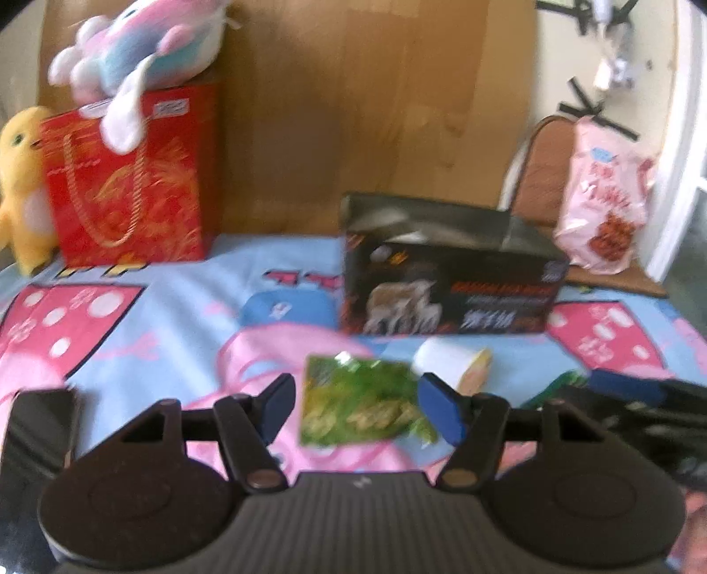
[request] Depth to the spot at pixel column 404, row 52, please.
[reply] Looks like 31.3 cm.
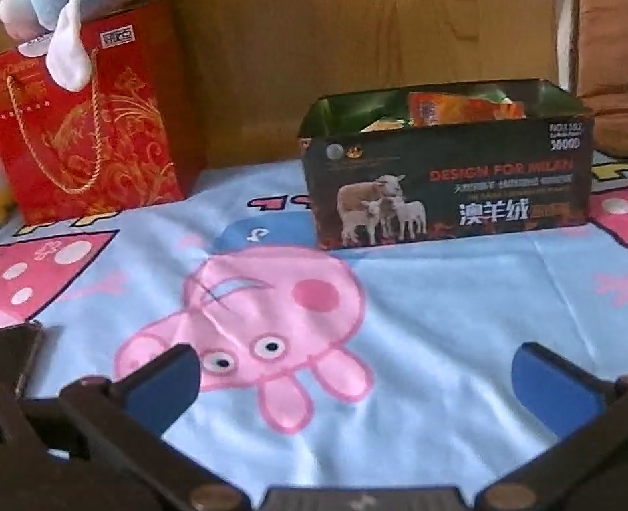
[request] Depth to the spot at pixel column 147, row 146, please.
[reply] Looks like 45.6 cm.
